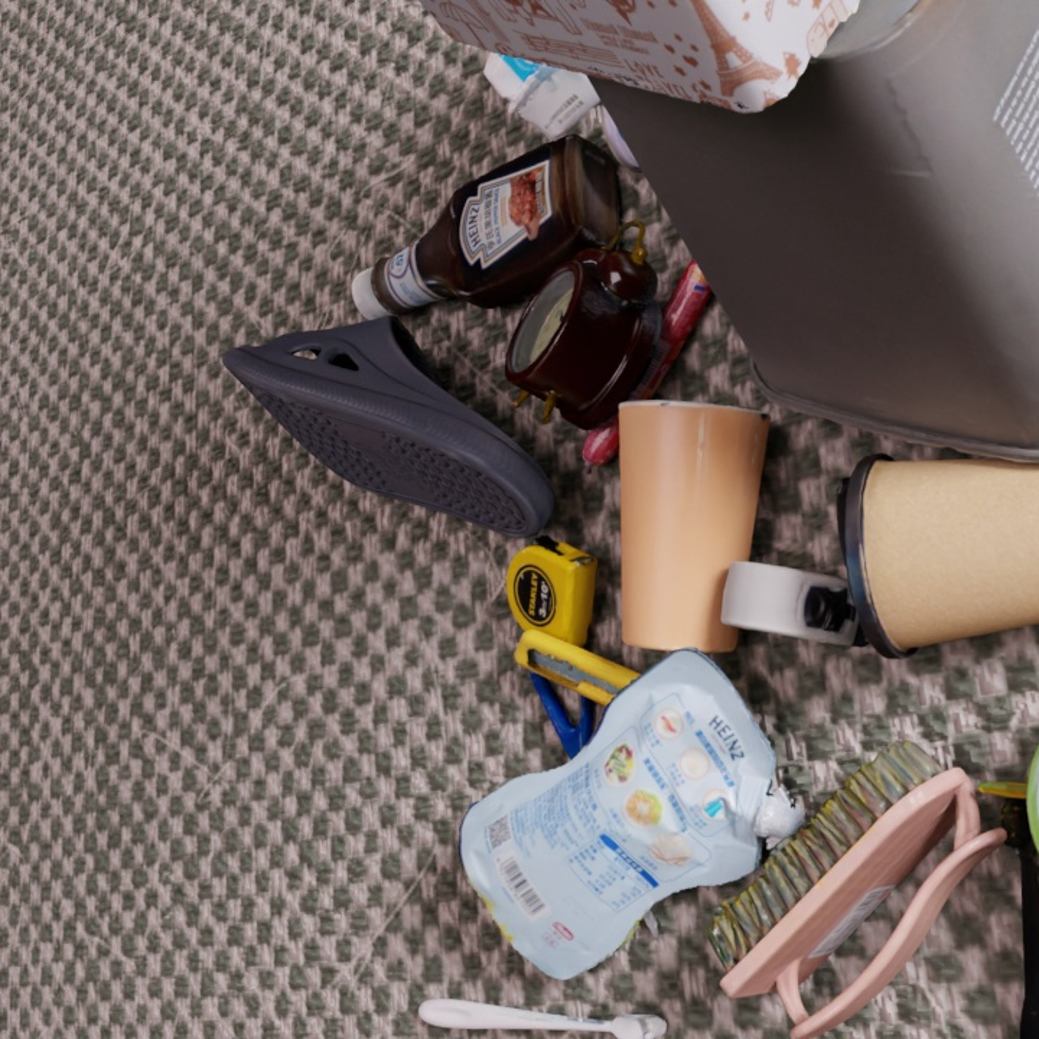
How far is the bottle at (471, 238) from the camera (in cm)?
81.0
